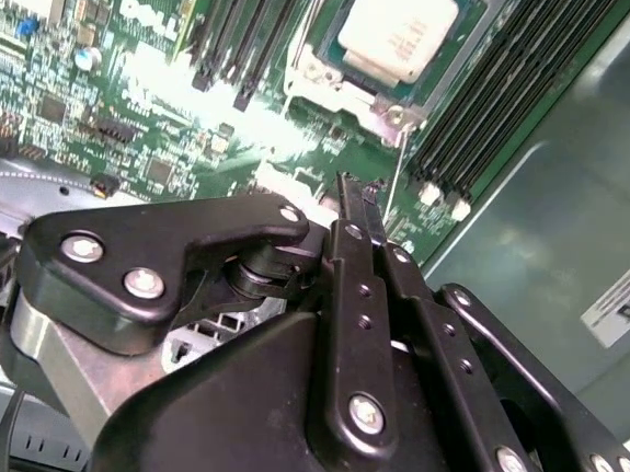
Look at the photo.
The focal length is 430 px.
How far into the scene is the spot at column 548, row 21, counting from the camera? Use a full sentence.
The estimated depth of the spot at column 548, row 21 from the camera is 19.4 centimeters.
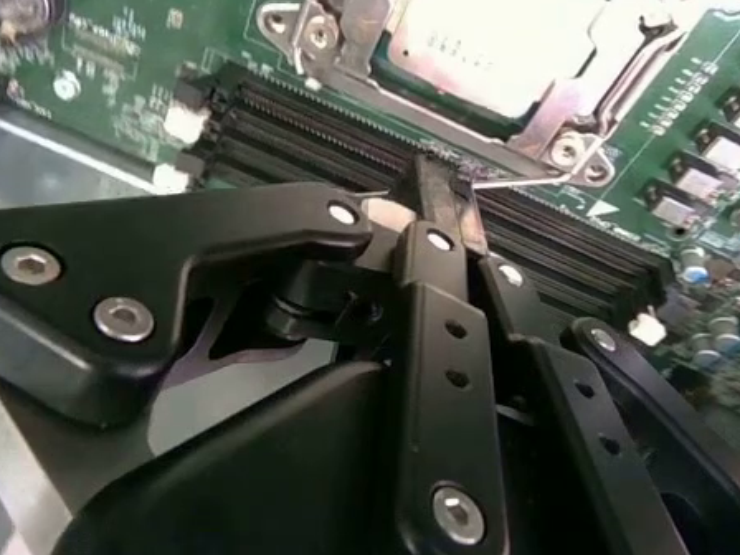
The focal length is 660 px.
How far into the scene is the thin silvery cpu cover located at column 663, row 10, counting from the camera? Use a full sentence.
The estimated depth of the thin silvery cpu cover located at column 663, row 10 from the camera is 14.0 centimeters.
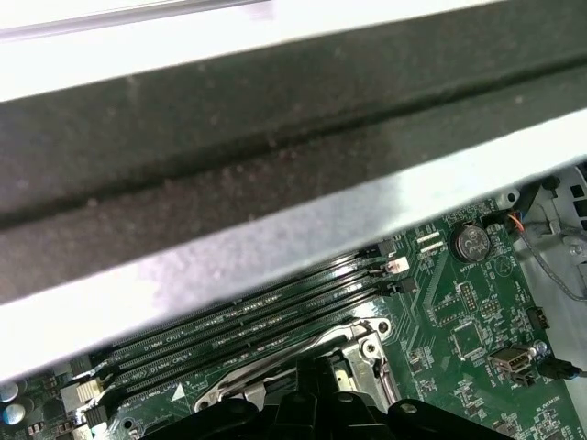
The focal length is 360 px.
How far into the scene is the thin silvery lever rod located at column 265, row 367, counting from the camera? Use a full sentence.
The estimated depth of the thin silvery lever rod located at column 265, row 367 from the camera is 16.8 centimeters.
